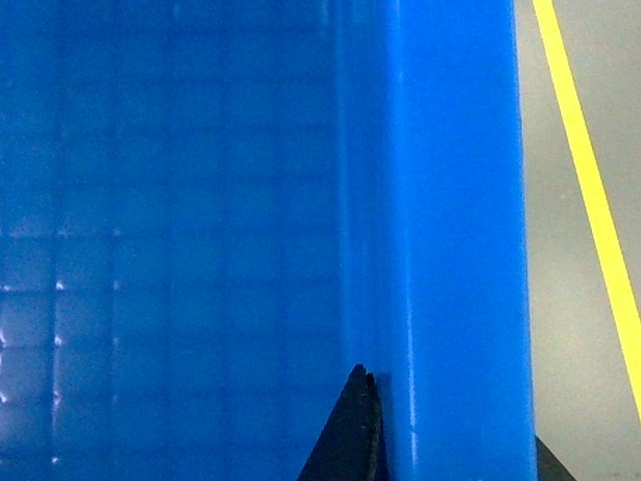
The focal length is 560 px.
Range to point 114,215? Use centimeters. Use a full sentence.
Relative to the camera, point 114,215 sits at a depth of 23 cm.
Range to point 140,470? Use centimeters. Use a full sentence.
Relative to the camera, point 140,470 sits at a depth of 22 cm.
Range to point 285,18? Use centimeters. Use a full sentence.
Relative to the camera, point 285,18 sits at a depth of 24 cm.
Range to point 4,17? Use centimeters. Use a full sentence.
Relative to the camera, point 4,17 sits at a depth of 25 cm.
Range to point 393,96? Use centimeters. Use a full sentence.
Relative to the camera, point 393,96 sits at a depth of 7 cm.
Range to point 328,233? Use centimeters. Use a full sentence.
Relative to the camera, point 328,233 sits at a depth of 23 cm.
